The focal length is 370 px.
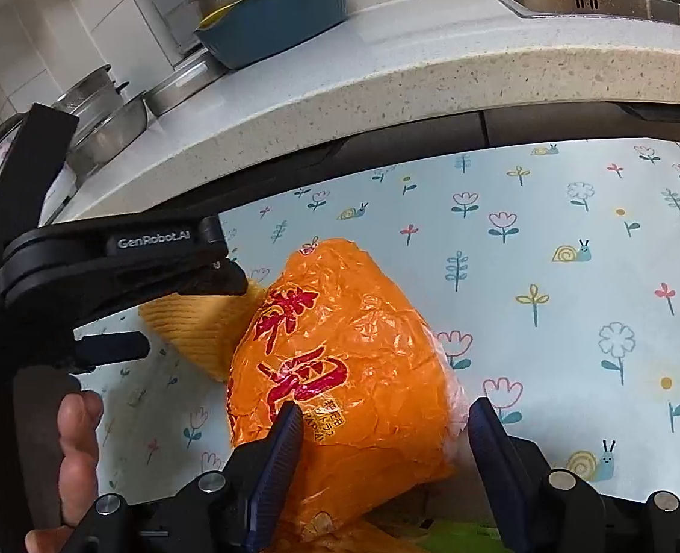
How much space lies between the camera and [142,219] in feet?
0.413

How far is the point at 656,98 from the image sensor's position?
0.165 metres

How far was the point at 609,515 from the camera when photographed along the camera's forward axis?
0.054 meters

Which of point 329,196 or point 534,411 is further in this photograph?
point 329,196

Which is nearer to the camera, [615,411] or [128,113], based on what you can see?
[615,411]

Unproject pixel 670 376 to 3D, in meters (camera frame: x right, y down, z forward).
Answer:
(0.121, 0.034, 0.094)

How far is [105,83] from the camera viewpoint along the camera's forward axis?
665mm

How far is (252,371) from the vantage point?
0.424ft

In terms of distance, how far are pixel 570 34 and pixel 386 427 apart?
0.281 metres

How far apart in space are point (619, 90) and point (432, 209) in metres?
0.161

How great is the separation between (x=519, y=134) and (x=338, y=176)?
0.144 meters

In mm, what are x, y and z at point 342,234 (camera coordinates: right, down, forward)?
(1, -26, 232)

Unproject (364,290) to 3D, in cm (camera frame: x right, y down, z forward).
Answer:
(0.8, 0.5, 13.0)

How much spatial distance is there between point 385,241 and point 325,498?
146mm

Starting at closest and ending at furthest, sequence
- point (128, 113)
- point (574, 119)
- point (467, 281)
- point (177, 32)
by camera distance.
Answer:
point (467, 281), point (574, 119), point (128, 113), point (177, 32)

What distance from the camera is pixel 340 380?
11.0cm

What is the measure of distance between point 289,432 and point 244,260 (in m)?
0.182

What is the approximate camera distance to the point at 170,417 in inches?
7.50

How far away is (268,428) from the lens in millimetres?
112

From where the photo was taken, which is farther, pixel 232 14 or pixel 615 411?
pixel 232 14

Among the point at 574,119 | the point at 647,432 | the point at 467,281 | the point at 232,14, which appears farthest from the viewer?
the point at 232,14

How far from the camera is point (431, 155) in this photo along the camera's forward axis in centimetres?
26.7

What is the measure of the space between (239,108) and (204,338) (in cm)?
23.2
